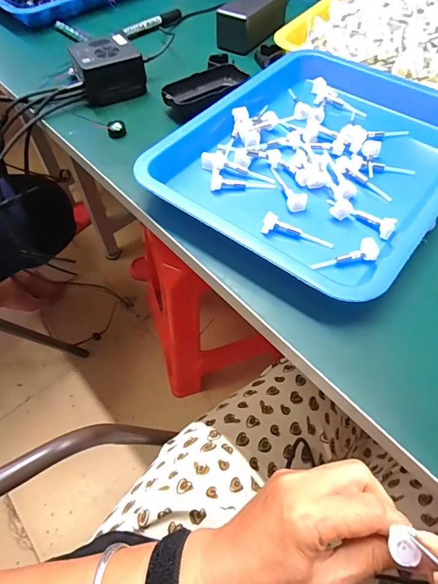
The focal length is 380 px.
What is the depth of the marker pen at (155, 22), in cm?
60.7
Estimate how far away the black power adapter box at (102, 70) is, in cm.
49.1
